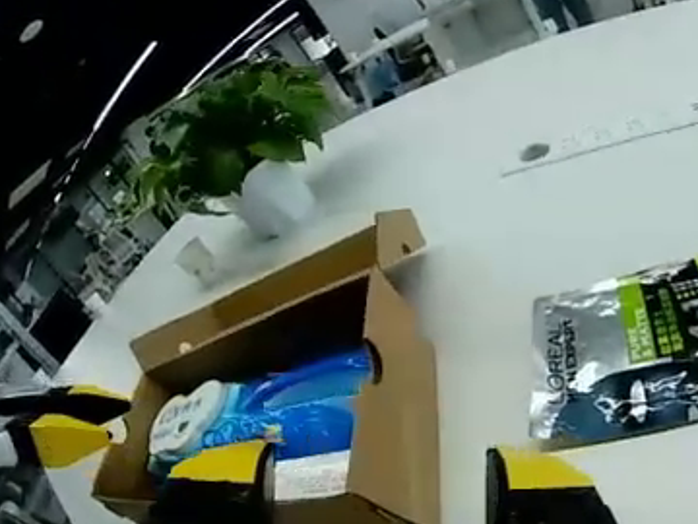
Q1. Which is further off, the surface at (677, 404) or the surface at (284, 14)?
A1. surface at (284, 14)

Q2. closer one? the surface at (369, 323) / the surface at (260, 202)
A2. surface at (369, 323)

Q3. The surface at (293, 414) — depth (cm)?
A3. 25.6

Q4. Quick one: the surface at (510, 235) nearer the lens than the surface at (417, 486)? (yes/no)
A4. No.

